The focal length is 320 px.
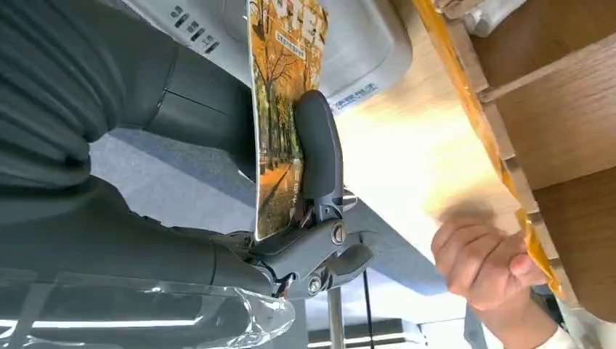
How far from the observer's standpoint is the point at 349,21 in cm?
13.6

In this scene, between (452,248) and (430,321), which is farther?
(430,321)

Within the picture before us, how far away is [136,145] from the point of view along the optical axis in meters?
1.341

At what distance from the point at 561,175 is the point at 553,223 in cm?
2.4

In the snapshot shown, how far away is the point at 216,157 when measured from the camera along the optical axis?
1.410 meters

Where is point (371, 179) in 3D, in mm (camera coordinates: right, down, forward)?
(58, 3, 292)

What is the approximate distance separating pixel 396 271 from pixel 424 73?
2.990 metres

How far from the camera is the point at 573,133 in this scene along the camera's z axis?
0.135m

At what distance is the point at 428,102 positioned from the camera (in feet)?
0.705

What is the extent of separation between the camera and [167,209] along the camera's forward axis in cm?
180.1

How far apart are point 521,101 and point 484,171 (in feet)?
0.563

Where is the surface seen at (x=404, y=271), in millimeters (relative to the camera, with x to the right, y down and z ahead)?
(895, 889, 2933)

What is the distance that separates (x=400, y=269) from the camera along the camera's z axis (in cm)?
287.9

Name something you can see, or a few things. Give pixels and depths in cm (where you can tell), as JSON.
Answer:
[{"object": "sensor", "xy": [349, 43], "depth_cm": 14.5}, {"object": "card", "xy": [285, 109]}]

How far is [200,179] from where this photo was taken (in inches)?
61.55

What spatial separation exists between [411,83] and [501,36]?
0.109 m

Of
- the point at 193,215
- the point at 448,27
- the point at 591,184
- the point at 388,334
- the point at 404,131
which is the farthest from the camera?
the point at 388,334
